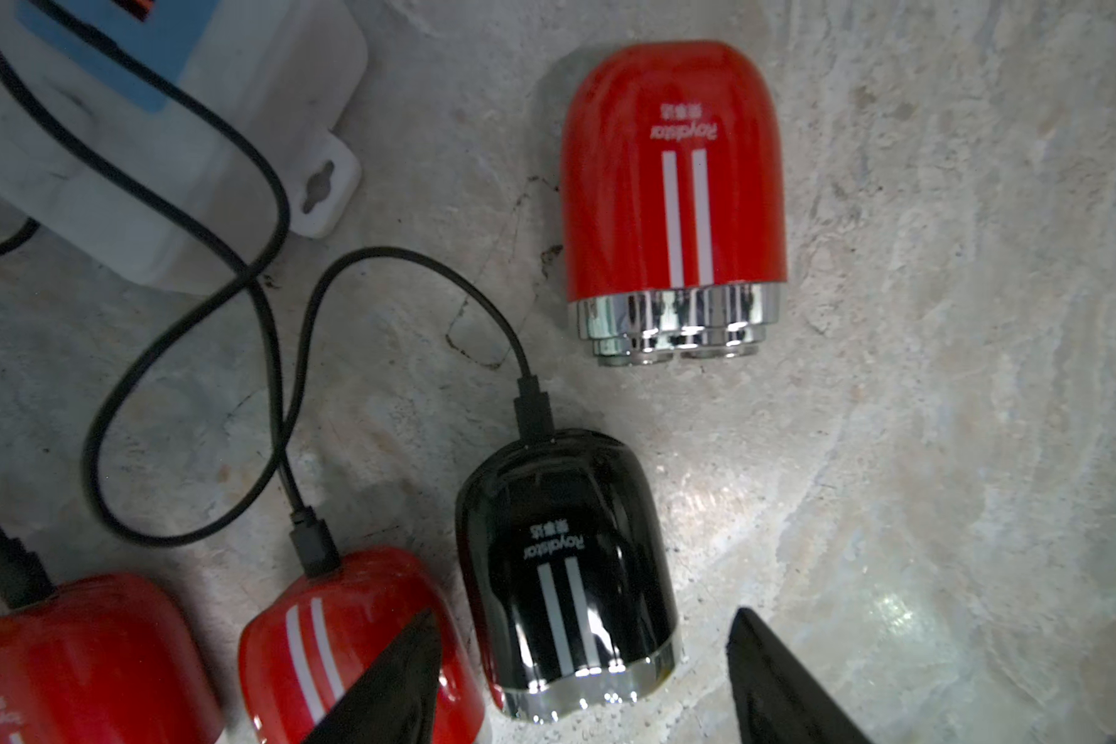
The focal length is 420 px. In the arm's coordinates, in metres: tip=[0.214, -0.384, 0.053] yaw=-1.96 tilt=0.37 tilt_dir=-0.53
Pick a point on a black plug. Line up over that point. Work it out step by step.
Black plug: pixel (309, 535)
Going straight down, the gripper lands at: (582, 609)
Offset right in the image ≈ -0.074 m
Offset up in the image ≈ 0.010 m
Image right, in the arm's axes = (cos(yaw), sin(yaw)) = (cos(-1.96), sin(-1.96)) = (-0.379, -0.925)
Image up, in the arm's axes = (-sin(yaw), cos(yaw)) = (0.925, -0.379)
Move = offset right × image right + offset up × image up = -0.074 × (-0.379, -0.925) + 0.010 × (0.925, -0.379) = (0.037, 0.065) m
New position = tip + move = (0.214, -0.384) + (0.037, 0.065) = (0.251, -0.319) m
Length of the move = √(0.037² + 0.065²) = 0.075 m
Already lined up (within 0.02 m)? 0.075 ≥ 0.02, so no
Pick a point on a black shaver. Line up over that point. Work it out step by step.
Black shaver: pixel (560, 540)
Going straight down, the gripper lands at: (582, 609)
Offset right in the image ≈ -0.005 m
Offset up in the image ≈ 0.015 m
Image right, in the arm's axes = (cos(yaw), sin(yaw)) = (cos(-1.96), sin(-1.96)) = (-0.379, -0.925)
Image up, in the arm's axes = (-sin(yaw), cos(yaw)) = (0.925, -0.379)
Move = offset right × image right + offset up × image up = -0.005 × (-0.379, -0.925) + 0.015 × (0.925, -0.379) = (0.016, -0.001) m
New position = tip + move = (0.214, -0.384) + (0.016, -0.001) = (0.230, -0.385) m
Length of the move = √(0.016² + (-0.001)²) = 0.016 m
Already lined up (within 0.02 m)? 0.016 < 0.02, so yes
